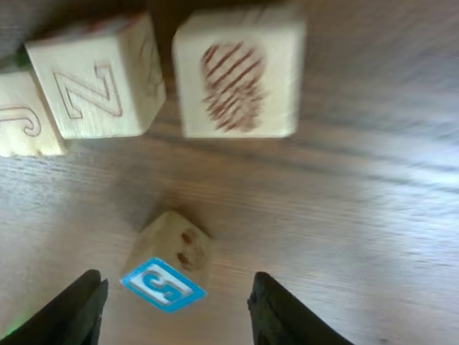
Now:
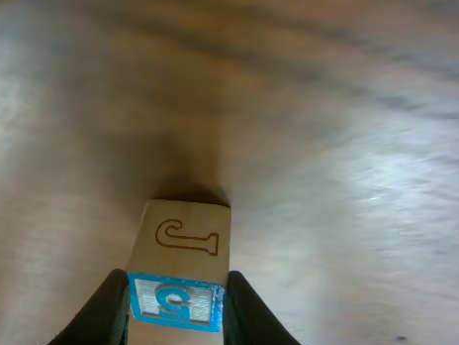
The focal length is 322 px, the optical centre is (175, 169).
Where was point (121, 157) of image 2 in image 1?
[150, 205]
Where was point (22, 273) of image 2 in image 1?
hidden
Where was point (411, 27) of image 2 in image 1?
[312, 124]
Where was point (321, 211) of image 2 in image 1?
[291, 237]
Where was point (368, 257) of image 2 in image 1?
[337, 270]
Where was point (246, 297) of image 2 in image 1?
on the gripper
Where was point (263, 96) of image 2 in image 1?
[234, 165]
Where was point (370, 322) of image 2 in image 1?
[358, 327]
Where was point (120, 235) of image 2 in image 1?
hidden
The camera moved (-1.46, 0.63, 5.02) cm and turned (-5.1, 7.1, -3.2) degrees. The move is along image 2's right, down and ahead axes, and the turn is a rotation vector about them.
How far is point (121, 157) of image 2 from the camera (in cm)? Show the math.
Match in image 1: (150, 205)
Lens distortion: small
Corrected for the turn = (150, 205) rotated by (5.1, -7.1, 3.2) degrees = (108, 174)
Parallax in y = 174 - 157 = 17 px
Pixels from centre = 174 - 169 = 5 px
Depth = (focal length * move down - pixels from centre * move ahead) / parallax = (322 * 0.63 - 5 * 5.02) / 17 = (202.86 - 25.1) / 17 = 177.76 / 17 = 10.5 cm
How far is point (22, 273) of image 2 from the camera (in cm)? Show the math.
Match in image 1: hidden, so can't triangulate
Estimated depth: about 16.3 cm
